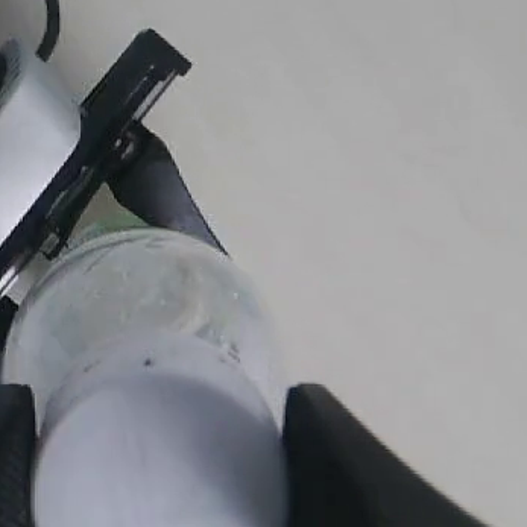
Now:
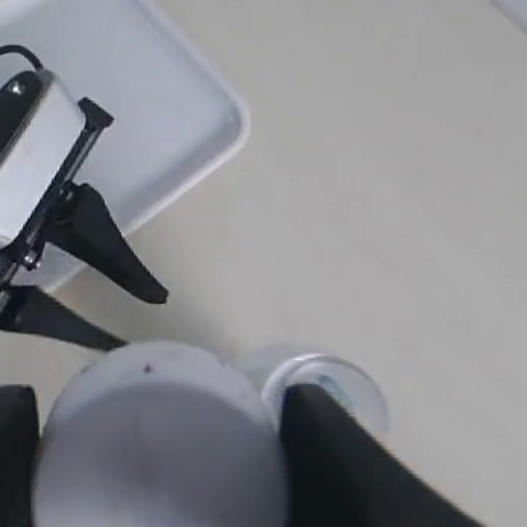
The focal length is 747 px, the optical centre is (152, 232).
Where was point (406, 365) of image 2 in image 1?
[353, 194]
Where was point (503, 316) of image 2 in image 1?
[488, 141]
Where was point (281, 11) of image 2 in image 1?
out of view
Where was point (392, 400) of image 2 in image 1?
[328, 237]
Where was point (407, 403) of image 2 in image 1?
[346, 242]
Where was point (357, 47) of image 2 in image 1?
out of view
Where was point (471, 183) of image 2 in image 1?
out of view
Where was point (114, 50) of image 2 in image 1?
out of view
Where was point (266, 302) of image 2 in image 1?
[184, 97]
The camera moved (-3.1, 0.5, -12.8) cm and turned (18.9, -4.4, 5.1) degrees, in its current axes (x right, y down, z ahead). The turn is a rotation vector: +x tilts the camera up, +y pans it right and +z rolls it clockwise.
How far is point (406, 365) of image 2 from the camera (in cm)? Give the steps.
Match in image 1: (353, 194)
Lens distortion: small
Corrected for the turn = (353, 194) rotated by (-18.9, 4.4, -5.1) degrees = (432, 426)
Parallax in y = 426 − 365 = 61 px
Pixels from centre = 426 − 232 = 194 px
Depth = (focal length × move down − pixels from centre × move ahead) / parallax = (747 × 0.5 − 194 × (-12.8)) / 61 = (373.5 − (-2483.2)) / 61 = 2856.7 / 61 = 46.8 cm
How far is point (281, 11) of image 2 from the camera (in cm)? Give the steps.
Match in image 1: out of view, so can't triangulate
Estimated depth ≈ 53.4 cm
